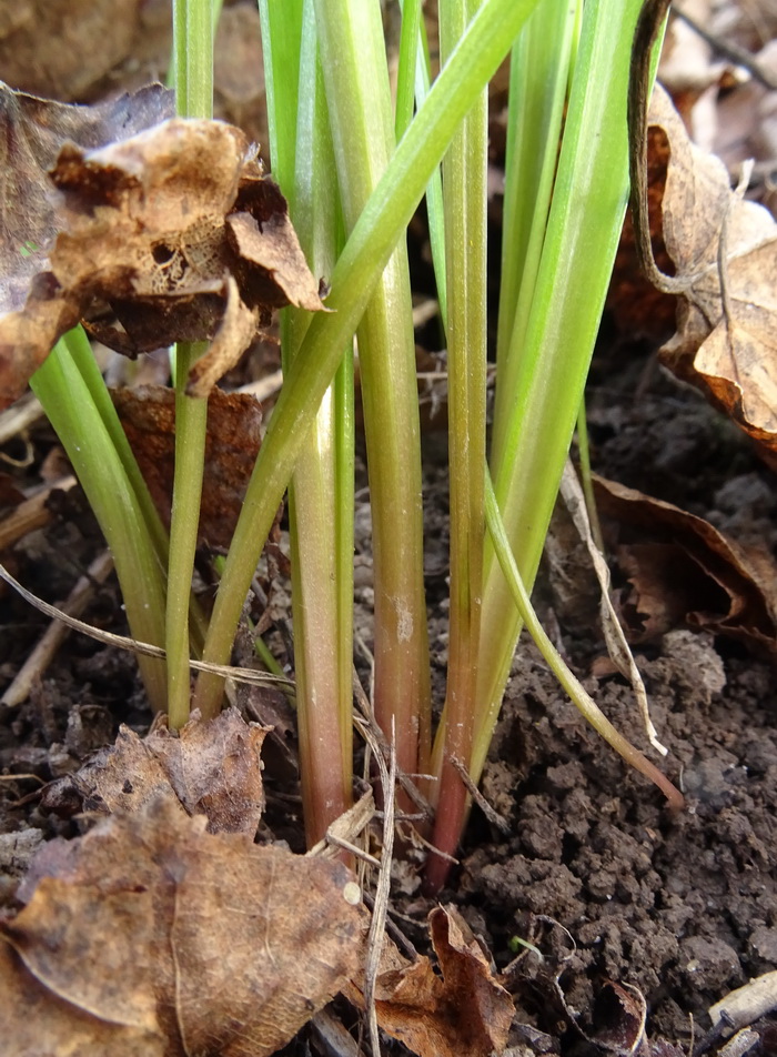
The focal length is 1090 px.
Tell me the width of the green stalk in sunlight seen at (x=107, y=501) in the real world. Use centimetres.
Answer:
0.5
Tell me how far it is between the plant debris seen at (x=174, y=773) and the green stalk in sunlight seen at (x=107, y=501). Use centimetres.
Answer:
3.4
How much distance separates the camera from the plant debris seen at (x=174, y=773), in centimetres?
Answer:
11.7
